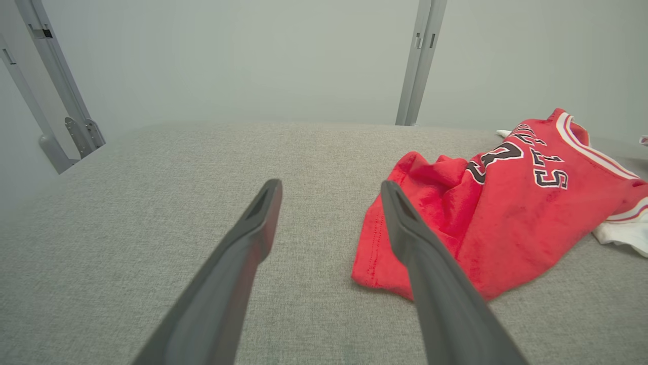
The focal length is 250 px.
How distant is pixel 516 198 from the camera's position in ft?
0.726

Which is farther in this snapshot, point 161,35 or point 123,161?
point 161,35

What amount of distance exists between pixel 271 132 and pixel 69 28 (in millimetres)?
687

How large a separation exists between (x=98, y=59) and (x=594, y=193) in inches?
41.54

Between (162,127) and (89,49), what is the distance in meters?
0.472

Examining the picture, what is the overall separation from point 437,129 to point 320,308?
1.292 ft

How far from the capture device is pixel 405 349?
163 mm

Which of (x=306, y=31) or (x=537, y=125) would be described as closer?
(x=537, y=125)

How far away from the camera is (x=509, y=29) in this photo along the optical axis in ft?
2.118

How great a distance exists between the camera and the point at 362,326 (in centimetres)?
17.3

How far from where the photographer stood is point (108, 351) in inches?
6.10

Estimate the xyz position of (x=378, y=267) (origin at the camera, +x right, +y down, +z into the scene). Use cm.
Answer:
(4.5, 7.5, 19.8)

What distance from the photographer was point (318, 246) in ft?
0.724

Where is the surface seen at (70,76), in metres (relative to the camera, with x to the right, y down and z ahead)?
(-0.724, -0.282, 0.676)

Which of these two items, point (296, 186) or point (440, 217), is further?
point (296, 186)

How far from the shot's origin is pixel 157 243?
0.720 ft

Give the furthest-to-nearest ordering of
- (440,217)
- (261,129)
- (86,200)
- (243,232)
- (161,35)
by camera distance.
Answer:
(161,35) → (261,129) → (86,200) → (440,217) → (243,232)

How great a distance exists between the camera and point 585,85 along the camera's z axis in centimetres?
72.2

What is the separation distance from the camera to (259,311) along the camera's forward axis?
7.02 inches

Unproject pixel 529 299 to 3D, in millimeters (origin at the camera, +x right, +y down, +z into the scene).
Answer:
(164, 99, 188)

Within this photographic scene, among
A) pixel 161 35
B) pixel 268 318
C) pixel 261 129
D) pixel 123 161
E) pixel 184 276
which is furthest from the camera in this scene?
pixel 161 35

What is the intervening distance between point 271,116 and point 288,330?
67.4 centimetres

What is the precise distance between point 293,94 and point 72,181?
21.61 inches
